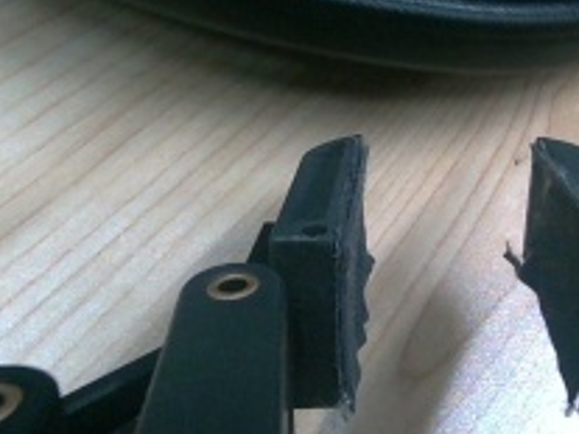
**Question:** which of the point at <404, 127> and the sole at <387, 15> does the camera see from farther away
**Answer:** Farther: the point at <404, 127>

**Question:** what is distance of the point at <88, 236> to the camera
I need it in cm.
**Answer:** It's 12.5 centimetres away.

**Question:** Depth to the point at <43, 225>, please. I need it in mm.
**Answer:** Looks like 125 millimetres.

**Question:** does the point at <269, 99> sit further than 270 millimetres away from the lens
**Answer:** No

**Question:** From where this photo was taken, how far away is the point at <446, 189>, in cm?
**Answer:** Maybe 13.3 centimetres.

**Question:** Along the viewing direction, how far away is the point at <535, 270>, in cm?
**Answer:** It's about 9.4 centimetres away.

